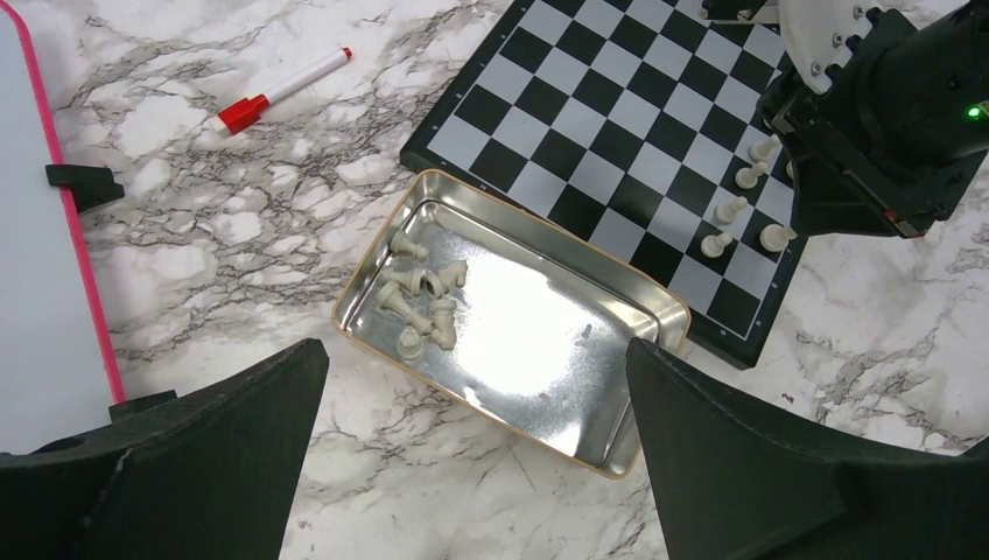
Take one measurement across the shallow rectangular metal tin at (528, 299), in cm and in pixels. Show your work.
True size ≈ 12.6 cm
Edge pixels: (472, 407), (565, 232)
Size in pixels = √((565 - 472)² + (407 - 232)²) = 198 px
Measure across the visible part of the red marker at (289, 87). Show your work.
True size ≈ 11.1 cm
Edge pixels: (215, 129), (351, 52)
Size in pixels = √((351 - 215)² + (129 - 52)²) = 156 px
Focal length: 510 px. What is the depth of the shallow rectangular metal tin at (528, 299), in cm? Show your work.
Depth = focal length · true size / size in pixels = 510 · 12.6 / 198 = 32.5 cm
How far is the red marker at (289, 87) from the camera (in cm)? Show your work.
Depth = focal length · true size / size in pixels = 510 · 11.1 / 156 = 36.3 cm
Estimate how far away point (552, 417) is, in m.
0.327
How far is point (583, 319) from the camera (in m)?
0.346
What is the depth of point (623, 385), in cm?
33.8
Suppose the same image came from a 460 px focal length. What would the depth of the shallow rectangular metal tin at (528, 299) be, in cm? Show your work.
Depth = focal length · true size / size in pixels = 460 · 12.6 / 198 = 29.3 cm
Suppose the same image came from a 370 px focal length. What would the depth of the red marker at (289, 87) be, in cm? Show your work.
Depth = focal length · true size / size in pixels = 370 · 11.1 / 156 = 26.3 cm
